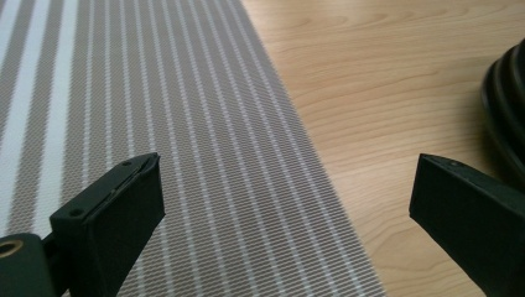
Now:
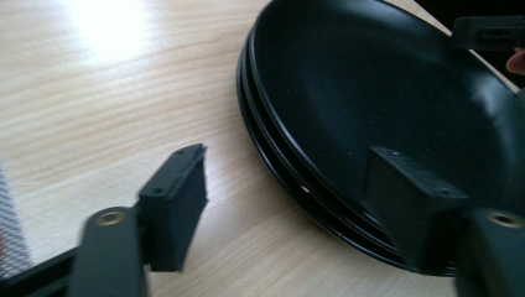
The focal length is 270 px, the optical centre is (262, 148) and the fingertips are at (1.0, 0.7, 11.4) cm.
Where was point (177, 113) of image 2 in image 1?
[418, 132]
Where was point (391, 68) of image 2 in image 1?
out of view
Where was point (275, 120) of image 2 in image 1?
out of view
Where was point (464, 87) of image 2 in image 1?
out of view
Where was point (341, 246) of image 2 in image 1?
out of view
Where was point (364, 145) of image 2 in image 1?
out of view
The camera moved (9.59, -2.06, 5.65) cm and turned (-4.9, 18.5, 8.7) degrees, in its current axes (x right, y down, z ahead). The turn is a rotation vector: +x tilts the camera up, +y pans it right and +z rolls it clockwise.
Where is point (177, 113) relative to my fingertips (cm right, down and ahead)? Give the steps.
Match in image 1: (418, 132)
Lens distortion: small
Corrected for the turn = (418, 132) rotated by (4.9, -18.5, -8.7) degrees = (313, 97)
Shift in x = 313 - 177 = 136 px
Pixels from centre = 313 - 262 = 51 px
Depth = (focal length × move right - pixels from centre × move ahead) / shift = (270 × 9.59 - 51 × 5.65) / 136 = (2589.3 - 288.15) / 136 = 2301.15 / 136 = 16.9 cm
Right of the camera = (x - centre x) × depth / focal length = (177 - 262) × 16.9 / 270 = -5.3 cm
Down from the camera = (y - centre y) × depth / focal length = (113 - 148) × 16.9 / 270 = -2.2 cm
From the fingertips = (right, down, depth) - fingertips = (-5.3, -2.2, 16.9) - (1.0, 0.7, 11.4) = (-6.3, -2.9, 5.5) cm
Would the fingertips close on that exact spot? no
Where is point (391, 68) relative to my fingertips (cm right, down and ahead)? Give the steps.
Match in image 1: out of view, so can't triangulate
Depth ≈ 21.7 cm
Right of the camera = (x - centre x) × depth / focal length = (391 - 262) × 21.7 / 270 = 10.4 cm
Down from the camera = (y - centre y) × depth / focal length = (68 - 148) × 21.7 / 270 = -6.4 cm
From the fingertips = (right, down, depth) - fingertips = (10.4, -6.4, 21.7) - (1.0, 0.7, 11.4) = (9.4, -7.1, 10.3) cm
Would the fingertips close on that exact spot? no
